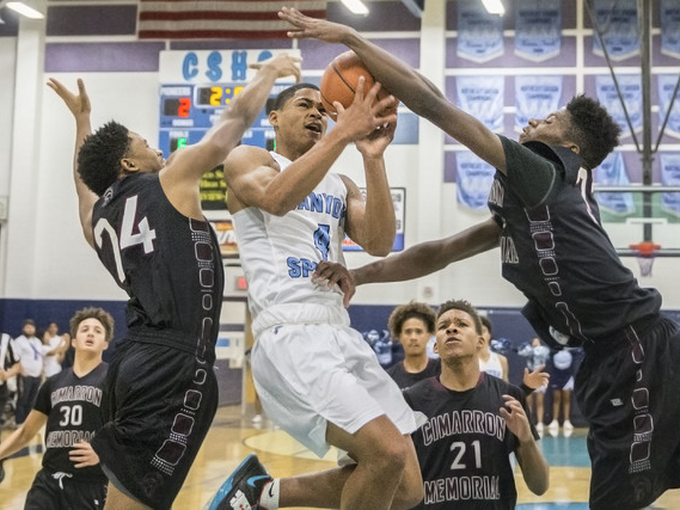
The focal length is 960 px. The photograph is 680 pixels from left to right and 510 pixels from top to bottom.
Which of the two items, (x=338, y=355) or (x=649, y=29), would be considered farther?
(x=649, y=29)

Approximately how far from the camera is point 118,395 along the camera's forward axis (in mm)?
4194

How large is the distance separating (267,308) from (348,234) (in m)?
0.65

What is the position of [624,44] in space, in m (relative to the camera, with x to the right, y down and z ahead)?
(5.07, -3.75, 17.12)

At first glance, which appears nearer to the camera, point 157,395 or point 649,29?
point 157,395

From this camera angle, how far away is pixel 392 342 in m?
15.9

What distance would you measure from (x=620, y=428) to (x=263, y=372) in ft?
5.10

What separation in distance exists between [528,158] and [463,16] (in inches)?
578

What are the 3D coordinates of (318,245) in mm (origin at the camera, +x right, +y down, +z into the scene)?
(-98, -43, 4376)

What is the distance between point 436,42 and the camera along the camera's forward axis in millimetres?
17738

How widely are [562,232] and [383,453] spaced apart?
1.19 metres

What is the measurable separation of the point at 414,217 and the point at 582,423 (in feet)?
15.4

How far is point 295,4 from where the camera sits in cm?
1663

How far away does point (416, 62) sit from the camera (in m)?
17.9

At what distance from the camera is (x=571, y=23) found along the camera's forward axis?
1749 cm

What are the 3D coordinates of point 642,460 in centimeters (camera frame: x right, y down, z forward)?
(128, 87, 406)

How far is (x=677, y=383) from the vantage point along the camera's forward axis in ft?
13.3

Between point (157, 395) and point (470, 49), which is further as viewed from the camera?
point (470, 49)

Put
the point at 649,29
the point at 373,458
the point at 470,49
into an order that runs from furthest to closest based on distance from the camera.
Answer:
the point at 470,49 > the point at 649,29 > the point at 373,458

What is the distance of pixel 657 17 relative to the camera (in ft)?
56.3

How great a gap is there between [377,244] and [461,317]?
4.05 feet

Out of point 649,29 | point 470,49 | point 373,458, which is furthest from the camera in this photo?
point 470,49

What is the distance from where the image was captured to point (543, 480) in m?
5.00
